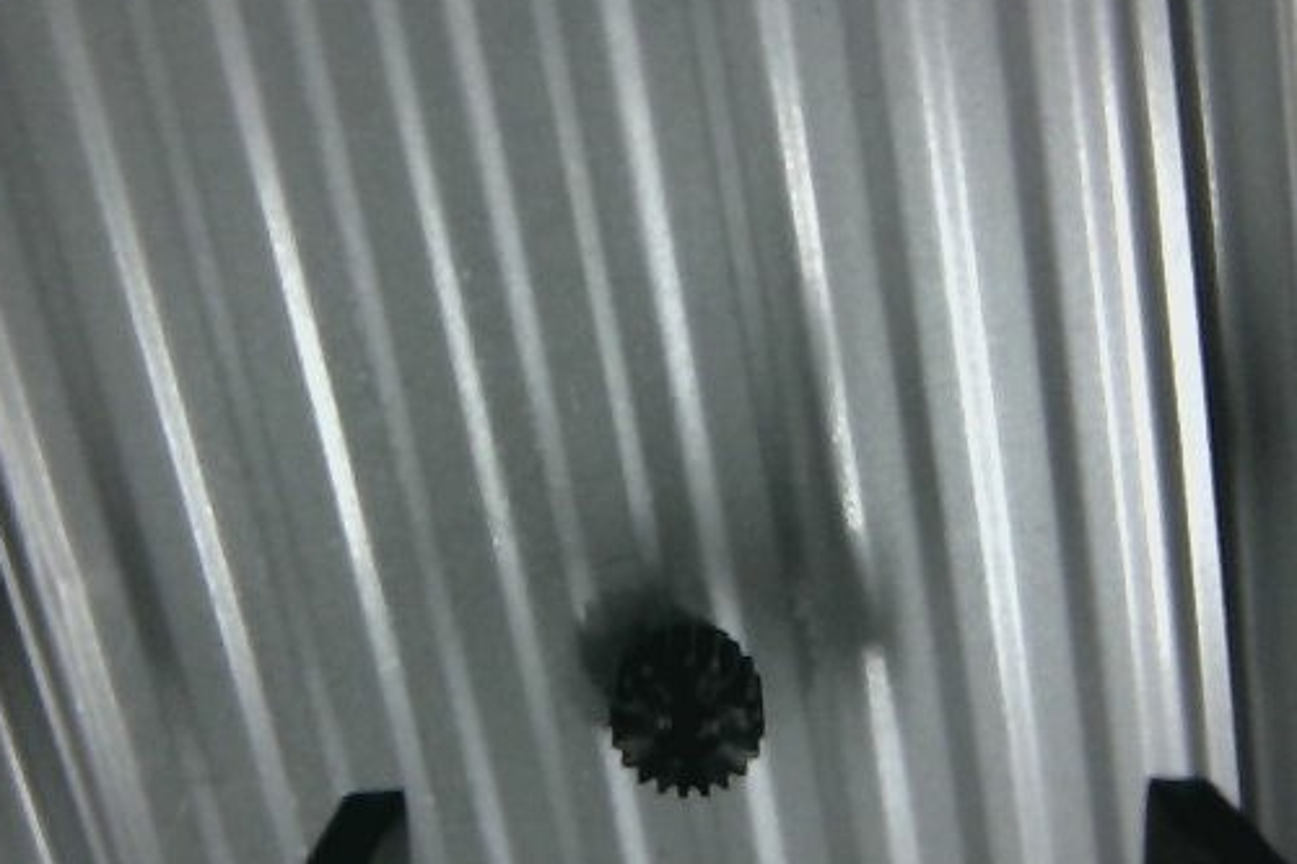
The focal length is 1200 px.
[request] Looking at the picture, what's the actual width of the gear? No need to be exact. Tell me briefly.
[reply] Around 2 cm, I'd say.
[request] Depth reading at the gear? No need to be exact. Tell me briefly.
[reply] 16 cm or so.
